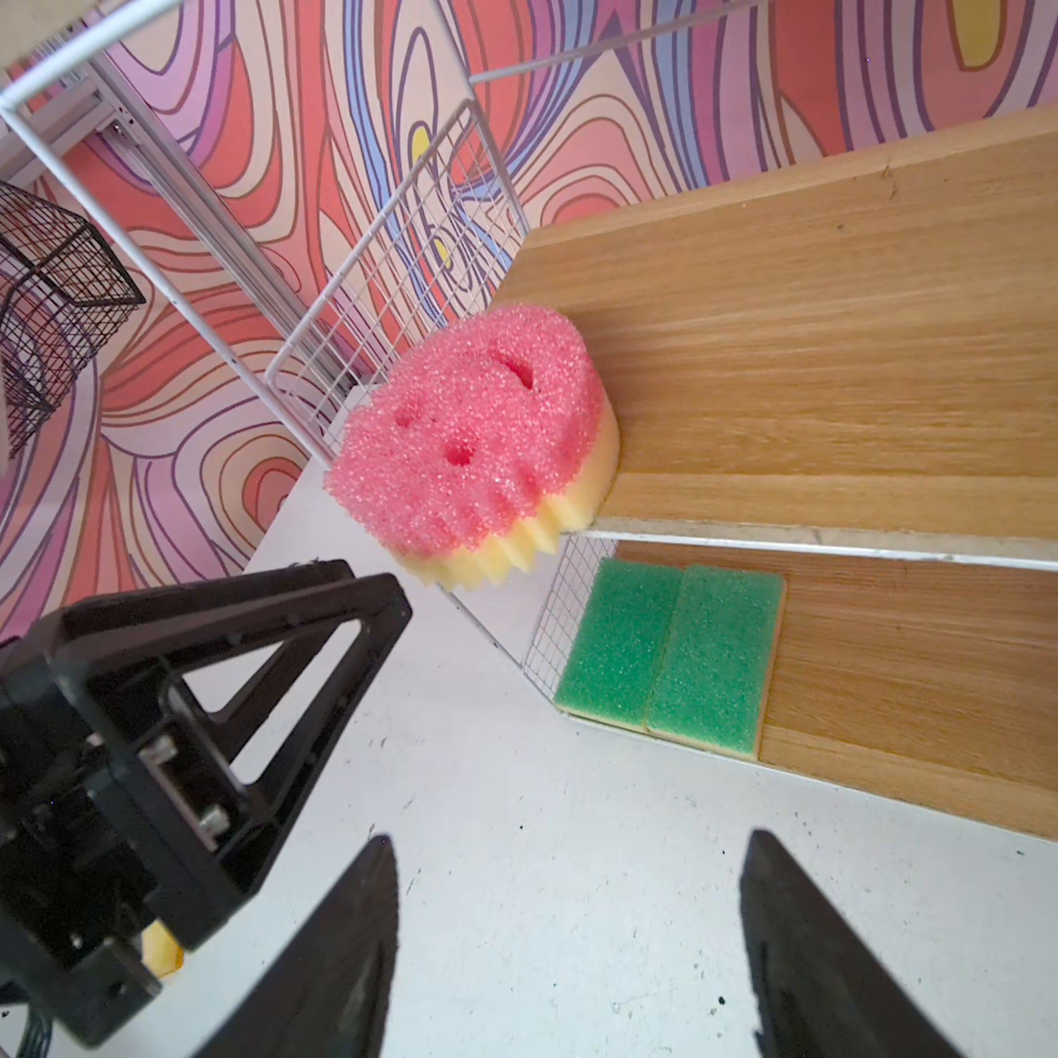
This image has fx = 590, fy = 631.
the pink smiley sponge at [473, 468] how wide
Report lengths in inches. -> Approximately 3.7in
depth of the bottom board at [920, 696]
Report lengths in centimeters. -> Approximately 35.4cm
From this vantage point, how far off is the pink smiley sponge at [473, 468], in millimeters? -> Approximately 197mm
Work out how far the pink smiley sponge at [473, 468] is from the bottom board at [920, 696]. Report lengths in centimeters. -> Approximately 31.1cm
